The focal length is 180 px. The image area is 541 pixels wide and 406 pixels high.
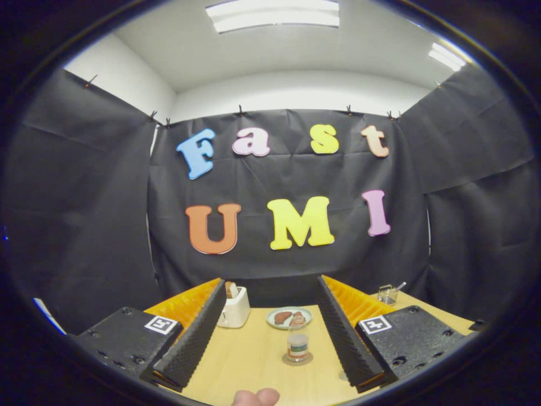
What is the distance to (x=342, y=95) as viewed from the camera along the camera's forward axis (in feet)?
4.81

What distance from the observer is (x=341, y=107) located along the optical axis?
1240 mm

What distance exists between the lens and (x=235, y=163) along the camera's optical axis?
3.473 feet

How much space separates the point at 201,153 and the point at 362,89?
188.9cm

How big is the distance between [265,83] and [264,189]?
1.57m

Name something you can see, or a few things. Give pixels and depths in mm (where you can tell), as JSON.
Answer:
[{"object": "light round plate", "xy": [287, 321]}, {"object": "small clear vessel", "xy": [297, 343]}, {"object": "small clear glass container", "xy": [386, 294]}, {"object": "worktop", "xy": [248, 361]}, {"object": "white toaster", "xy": [235, 307], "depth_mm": 589}]

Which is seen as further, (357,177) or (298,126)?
(298,126)

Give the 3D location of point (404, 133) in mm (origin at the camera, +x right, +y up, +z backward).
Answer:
(1084, 660, -1103)

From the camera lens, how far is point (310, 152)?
1.09m

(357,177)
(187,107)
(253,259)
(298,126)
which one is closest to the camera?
(253,259)

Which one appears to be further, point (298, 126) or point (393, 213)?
point (298, 126)

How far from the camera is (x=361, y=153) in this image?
107.6 centimetres

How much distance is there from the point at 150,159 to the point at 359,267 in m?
1.51

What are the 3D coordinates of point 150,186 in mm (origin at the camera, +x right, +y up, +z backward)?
(-740, 121, -962)

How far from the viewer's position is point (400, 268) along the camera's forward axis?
874 millimetres

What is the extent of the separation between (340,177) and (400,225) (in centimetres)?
52.6

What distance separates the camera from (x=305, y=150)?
1089 mm

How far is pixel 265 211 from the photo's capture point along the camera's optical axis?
0.98m
